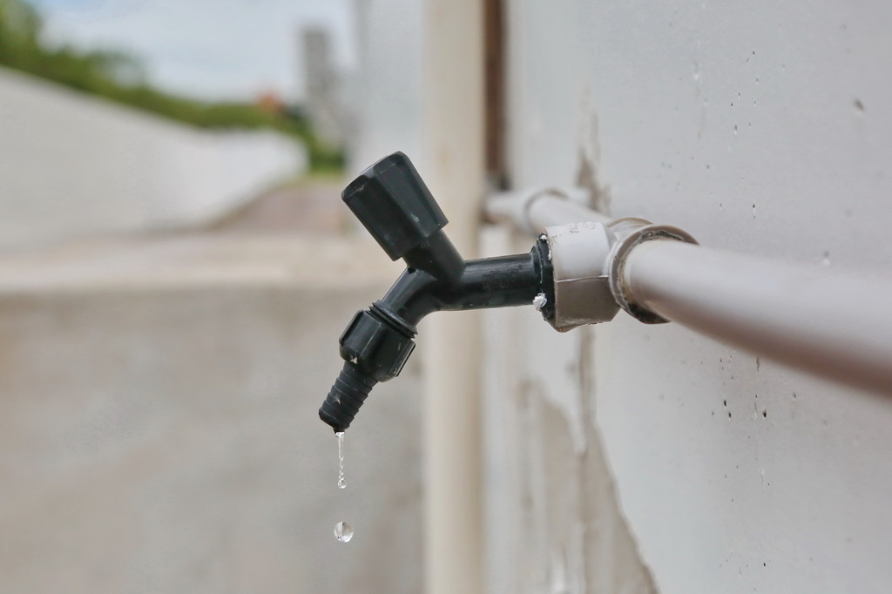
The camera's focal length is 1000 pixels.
camera range to the black faucet near x=421, y=281 (mm): 448
the threaded fitting on faucet near x=346, y=397 depth (from camera) (mm): 437
measured depth of the faucet handle knob near x=395, y=205 (mm): 431
pixel x=861, y=474 z distance from camera (mm): 338
depth to pixel x=813, y=403 (mm): 362
